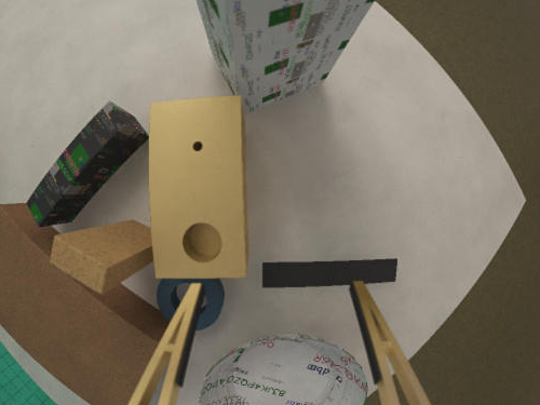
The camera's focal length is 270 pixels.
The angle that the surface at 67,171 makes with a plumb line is 90 degrees.
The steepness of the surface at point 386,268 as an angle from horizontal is 0 degrees.
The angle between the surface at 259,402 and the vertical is 90 degrees.
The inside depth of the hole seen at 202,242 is 22 mm.
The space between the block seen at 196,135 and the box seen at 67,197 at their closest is 26 mm.
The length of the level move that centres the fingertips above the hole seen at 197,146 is 79 mm.
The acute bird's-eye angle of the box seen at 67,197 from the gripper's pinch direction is 39 degrees.
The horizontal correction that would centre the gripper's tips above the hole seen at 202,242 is 42 mm.
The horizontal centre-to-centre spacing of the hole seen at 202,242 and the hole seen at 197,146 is 60 mm.
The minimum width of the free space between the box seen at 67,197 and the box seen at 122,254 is 46 mm.
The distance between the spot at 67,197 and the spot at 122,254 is 96 mm.
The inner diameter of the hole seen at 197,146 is 6 mm.
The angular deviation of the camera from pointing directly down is 3 degrees.
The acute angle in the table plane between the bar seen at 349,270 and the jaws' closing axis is 1 degree.
